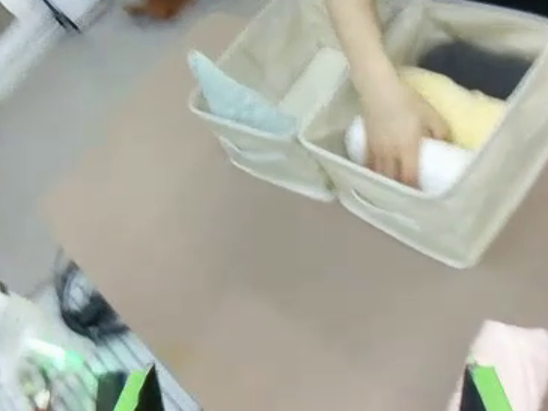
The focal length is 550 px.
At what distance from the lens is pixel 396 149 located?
1.974 feet

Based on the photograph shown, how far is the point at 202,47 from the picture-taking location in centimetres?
112.9

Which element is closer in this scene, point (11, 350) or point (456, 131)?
point (456, 131)

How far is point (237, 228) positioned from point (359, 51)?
12.45 inches

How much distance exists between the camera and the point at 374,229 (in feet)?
2.271

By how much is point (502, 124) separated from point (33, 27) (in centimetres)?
412.1

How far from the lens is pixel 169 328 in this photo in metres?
0.757

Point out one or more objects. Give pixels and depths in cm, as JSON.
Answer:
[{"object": "pink roll", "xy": [527, 363], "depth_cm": 45.6}]

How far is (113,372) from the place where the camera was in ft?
3.091

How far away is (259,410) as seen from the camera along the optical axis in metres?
0.625

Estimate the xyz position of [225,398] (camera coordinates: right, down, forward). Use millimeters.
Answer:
(-63, 240, 657)

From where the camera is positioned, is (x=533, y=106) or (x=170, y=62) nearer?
(x=533, y=106)

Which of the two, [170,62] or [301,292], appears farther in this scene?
[170,62]

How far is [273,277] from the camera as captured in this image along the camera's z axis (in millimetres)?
723

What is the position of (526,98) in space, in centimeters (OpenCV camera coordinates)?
(26.5, -11.6, 53.2)

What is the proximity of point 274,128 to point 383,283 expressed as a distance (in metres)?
0.256

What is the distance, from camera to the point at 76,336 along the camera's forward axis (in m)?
1.017

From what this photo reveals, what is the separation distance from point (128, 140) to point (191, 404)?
52.5 centimetres
